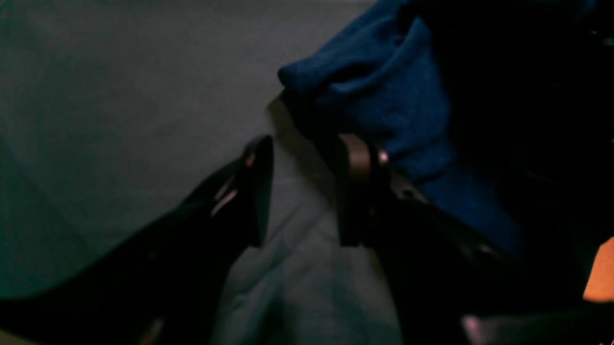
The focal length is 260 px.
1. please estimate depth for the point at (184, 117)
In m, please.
0.159
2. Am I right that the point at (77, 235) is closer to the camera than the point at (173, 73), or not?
Yes
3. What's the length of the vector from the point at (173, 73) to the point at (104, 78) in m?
0.038
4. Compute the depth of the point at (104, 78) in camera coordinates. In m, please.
0.154
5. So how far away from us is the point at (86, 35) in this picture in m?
0.157
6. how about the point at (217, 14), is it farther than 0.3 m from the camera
No
